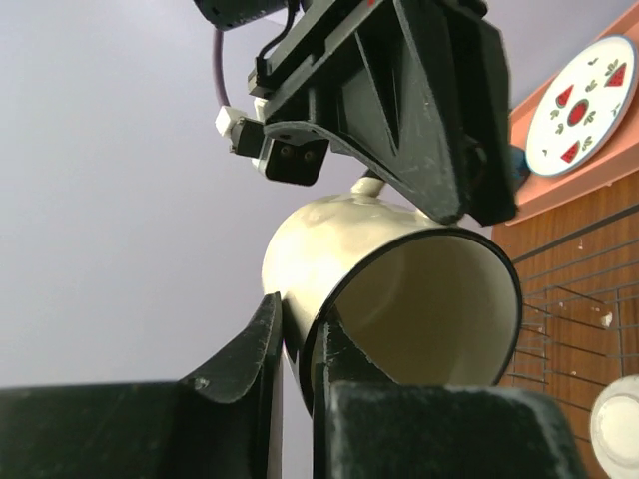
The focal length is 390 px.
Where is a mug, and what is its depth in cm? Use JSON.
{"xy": [424, 291], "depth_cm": 18.0}
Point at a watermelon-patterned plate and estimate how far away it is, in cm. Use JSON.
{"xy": [584, 104], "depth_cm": 56.7}
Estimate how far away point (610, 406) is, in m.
0.34
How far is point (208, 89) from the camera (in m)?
0.72
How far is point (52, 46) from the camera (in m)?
0.67
